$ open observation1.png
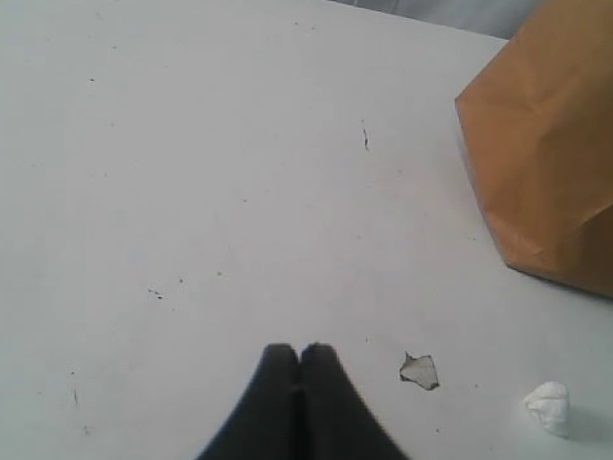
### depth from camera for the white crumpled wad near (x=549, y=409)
About 309 millimeters.

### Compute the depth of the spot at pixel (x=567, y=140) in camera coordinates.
About 352 millimeters.

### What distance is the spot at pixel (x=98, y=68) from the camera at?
About 472 millimeters.

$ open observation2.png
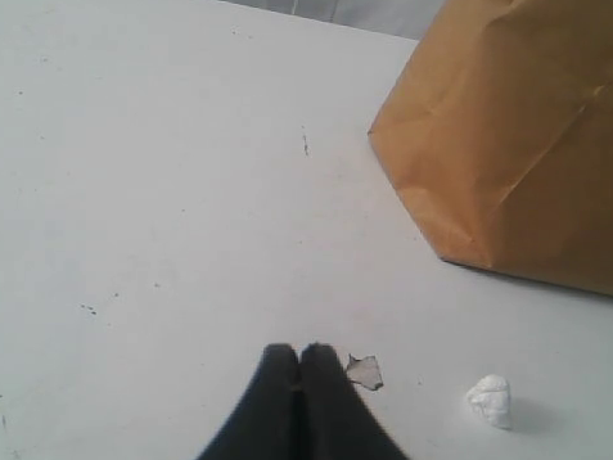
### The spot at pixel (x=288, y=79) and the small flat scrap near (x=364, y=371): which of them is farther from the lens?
The spot at pixel (x=288, y=79).

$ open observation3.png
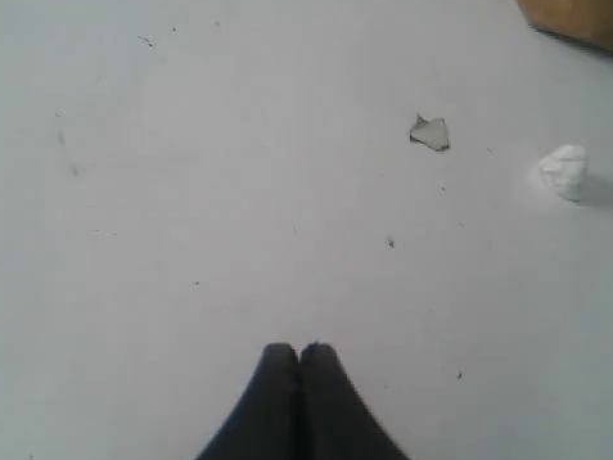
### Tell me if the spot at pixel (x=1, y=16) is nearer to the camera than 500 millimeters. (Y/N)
Y.

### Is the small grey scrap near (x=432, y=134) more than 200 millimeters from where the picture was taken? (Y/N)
Y.

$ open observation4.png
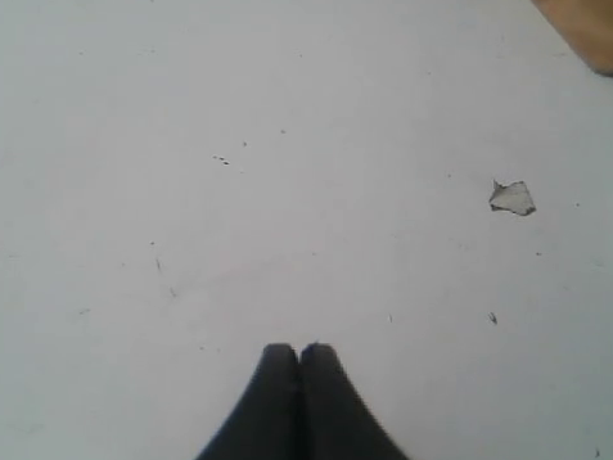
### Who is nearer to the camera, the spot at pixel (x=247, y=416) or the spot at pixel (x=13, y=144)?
The spot at pixel (x=247, y=416).

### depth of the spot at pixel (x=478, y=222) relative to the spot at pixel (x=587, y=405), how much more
About 56 millimeters.

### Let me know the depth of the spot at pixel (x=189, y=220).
About 286 millimeters.

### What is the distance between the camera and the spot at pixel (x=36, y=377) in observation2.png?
About 276 millimeters.

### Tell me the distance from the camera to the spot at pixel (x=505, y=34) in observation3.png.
About 358 millimeters.

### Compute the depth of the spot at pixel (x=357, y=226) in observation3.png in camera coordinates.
About 262 millimeters.

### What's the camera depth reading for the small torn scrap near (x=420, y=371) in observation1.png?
About 322 millimeters.

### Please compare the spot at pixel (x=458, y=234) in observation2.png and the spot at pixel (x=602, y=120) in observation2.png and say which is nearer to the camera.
The spot at pixel (x=602, y=120) in observation2.png.

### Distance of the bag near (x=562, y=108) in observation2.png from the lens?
About 354 millimeters.

